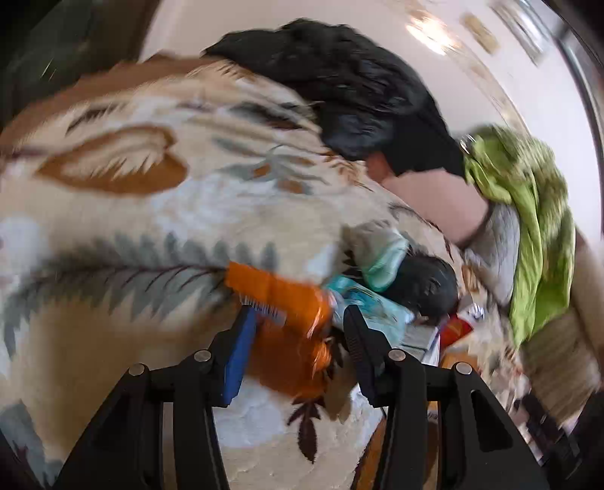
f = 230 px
Input: From the viewpoint of this shot, is the crumpled orange wrapper at (287, 302) under 200 millimeters away?
A: Yes B: No
Output: A
Input: How far away from the viewer does the point at (196, 316) sit?
A: 197 millimeters B: 129 millimeters
Output: B
Input: For this photo, is the point at (183, 140) or the point at (442, 158) closer to the camera?
A: the point at (442, 158) B: the point at (183, 140)
Output: B
Input: Camera distance of the point at (403, 185)?
A: 1199 millimeters B: 549 millimeters C: 2622 millimeters
Output: B
